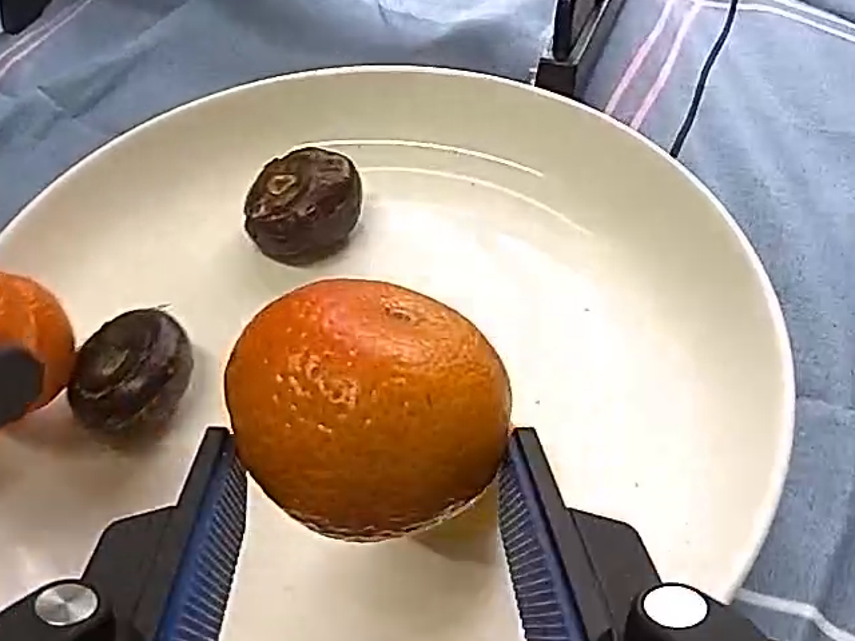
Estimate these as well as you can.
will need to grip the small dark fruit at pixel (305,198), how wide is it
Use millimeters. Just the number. 40
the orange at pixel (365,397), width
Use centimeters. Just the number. 4.1
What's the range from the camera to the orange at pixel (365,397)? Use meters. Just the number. 0.109
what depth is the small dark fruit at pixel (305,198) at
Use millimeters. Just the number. 275
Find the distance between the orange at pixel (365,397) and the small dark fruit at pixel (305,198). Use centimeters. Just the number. 17.1
